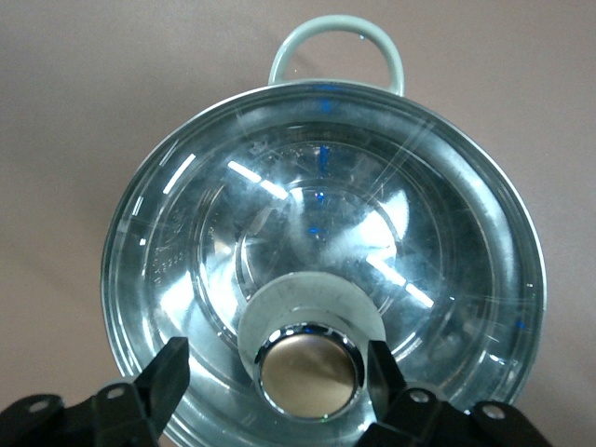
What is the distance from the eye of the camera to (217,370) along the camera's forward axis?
237mm

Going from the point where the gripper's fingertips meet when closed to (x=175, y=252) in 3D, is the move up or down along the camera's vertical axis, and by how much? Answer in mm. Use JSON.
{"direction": "up", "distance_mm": 46}

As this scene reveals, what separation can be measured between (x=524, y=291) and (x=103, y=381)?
392 mm

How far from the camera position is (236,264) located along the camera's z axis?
0.271m

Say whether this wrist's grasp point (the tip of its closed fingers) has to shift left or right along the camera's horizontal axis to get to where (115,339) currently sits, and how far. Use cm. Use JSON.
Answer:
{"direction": "left", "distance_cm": 9.5}

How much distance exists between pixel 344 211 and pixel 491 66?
169 mm

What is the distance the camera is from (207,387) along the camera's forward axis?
0.228m

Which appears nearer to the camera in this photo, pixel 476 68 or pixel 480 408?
pixel 480 408

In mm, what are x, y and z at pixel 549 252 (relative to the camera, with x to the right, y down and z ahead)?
(217, 22, 312)

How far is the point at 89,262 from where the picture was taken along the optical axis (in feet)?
1.141

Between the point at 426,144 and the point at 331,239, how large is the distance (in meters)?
0.118

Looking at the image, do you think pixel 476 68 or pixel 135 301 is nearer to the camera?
pixel 135 301

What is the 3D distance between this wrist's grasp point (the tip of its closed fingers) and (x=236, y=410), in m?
0.086

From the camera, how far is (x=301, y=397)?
0.454 feet

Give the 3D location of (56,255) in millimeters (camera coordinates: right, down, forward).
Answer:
(-239, 27, 349)

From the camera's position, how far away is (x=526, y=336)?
0.186 m

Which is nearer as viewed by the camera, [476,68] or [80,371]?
[476,68]

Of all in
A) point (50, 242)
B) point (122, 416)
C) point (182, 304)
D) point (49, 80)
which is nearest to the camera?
point (122, 416)

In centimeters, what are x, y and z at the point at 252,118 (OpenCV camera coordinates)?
(-2.5, -5.6, 18.6)

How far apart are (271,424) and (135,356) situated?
92 mm

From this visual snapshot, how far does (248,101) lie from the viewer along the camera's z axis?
0.179 metres

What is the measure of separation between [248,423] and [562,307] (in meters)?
0.289

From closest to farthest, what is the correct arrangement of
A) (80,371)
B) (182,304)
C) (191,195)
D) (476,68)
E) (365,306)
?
1. (365,306)
2. (191,195)
3. (182,304)
4. (476,68)
5. (80,371)

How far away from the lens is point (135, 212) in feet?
0.649

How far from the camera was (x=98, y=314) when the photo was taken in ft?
1.173

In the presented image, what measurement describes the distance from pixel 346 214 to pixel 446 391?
0.134 meters

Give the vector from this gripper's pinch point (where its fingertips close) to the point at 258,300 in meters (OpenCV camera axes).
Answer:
(-0.008, -0.031, -0.010)
